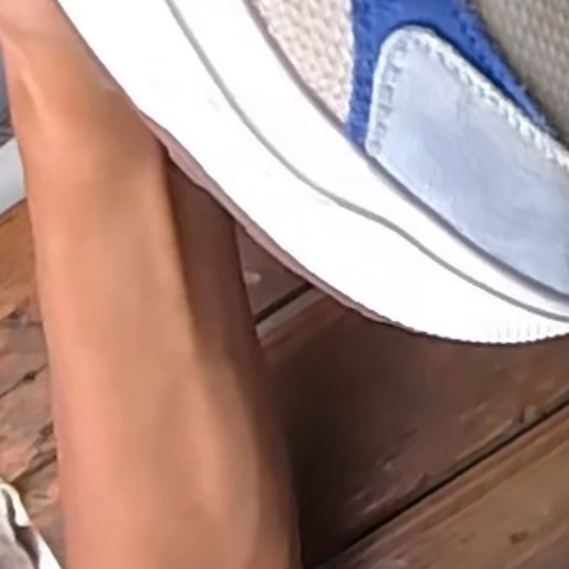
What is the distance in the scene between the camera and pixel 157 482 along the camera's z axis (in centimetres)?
31.7

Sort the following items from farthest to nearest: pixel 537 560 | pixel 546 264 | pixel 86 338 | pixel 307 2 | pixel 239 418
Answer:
pixel 537 560, pixel 239 418, pixel 86 338, pixel 546 264, pixel 307 2

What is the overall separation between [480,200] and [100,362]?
0.14 meters

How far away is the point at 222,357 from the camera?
0.987ft

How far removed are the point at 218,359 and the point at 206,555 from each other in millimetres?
74

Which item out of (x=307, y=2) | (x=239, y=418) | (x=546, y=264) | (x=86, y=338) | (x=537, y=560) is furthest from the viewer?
(x=537, y=560)

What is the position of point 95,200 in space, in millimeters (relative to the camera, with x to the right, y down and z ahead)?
(-43, -19, 248)

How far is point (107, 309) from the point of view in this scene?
276mm

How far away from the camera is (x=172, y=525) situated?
1.071 feet

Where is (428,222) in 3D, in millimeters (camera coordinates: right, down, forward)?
(24, -11, 180)

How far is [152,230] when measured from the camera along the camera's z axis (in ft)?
0.85

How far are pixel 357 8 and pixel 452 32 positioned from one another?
0.050ft

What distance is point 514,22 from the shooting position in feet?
0.55

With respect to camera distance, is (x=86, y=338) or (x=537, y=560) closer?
(x=86, y=338)

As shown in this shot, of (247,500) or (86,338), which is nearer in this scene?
(86,338)

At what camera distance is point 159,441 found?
30.8 centimetres

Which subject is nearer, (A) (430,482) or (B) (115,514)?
(B) (115,514)

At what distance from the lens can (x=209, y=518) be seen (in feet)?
1.08

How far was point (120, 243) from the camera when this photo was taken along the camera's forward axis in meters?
0.26

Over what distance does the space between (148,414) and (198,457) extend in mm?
24

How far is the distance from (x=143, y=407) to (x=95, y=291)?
0.04m

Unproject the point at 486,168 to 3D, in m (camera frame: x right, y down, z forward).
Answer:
(0.033, -0.019, 0.176)
